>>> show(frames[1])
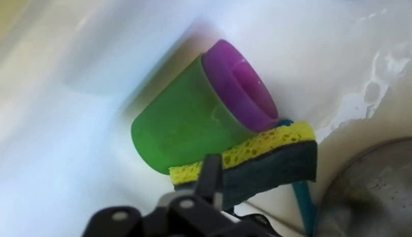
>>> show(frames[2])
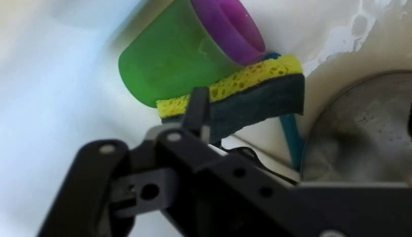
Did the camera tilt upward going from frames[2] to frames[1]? yes
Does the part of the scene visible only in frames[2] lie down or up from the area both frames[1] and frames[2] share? down
